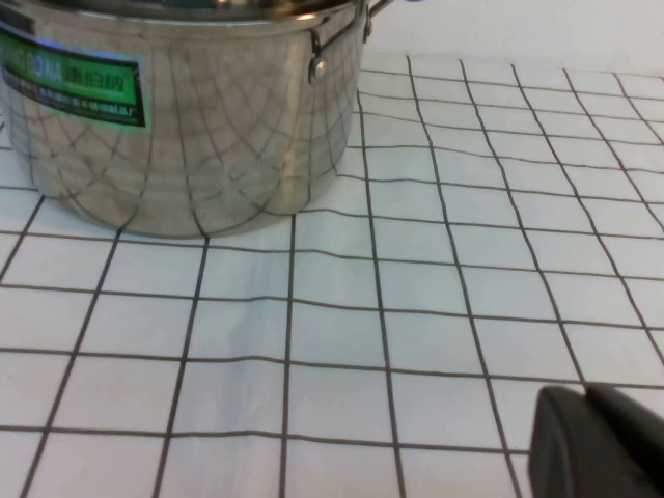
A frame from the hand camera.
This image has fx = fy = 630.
viewer distance to the surface at (129, 81) - 28 centimeters
the pot at (175, 126) depth from viewpoint - 30 centimeters
the surface at (136, 434) depth - 26 centimeters
camera depth of the surface at (230, 131) - 31 centimeters
distance camera to the surface at (131, 384) - 28 centimeters
the pot at (175, 126) / the surface at (129, 81) distance - 3 centimeters
measured depth of the surface at (501, 33) - 55 centimeters
